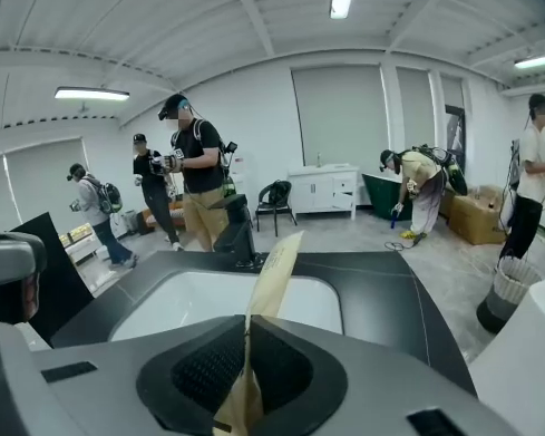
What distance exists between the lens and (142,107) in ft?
8.91

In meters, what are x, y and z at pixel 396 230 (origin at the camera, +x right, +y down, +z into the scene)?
(1.692, 0.140, 2.071)

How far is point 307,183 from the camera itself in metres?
2.49

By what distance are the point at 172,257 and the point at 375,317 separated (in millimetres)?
604

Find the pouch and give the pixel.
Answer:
(271, 267)

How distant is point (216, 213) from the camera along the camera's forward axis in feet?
4.44

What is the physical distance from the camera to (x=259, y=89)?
8.401 feet

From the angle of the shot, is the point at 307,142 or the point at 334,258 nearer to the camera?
the point at 334,258

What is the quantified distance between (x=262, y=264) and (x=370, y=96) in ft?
11.18

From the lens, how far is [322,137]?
9.112ft

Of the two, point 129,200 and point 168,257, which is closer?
point 168,257

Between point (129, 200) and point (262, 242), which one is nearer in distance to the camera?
point (262, 242)

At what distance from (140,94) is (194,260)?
4055 millimetres

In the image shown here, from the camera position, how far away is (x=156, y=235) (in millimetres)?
2919

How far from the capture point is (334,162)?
9.459ft

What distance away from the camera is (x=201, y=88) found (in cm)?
262.8

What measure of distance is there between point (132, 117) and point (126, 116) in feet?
0.74

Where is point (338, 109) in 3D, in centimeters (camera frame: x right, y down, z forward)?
(113.2, -182.6, 257.4)
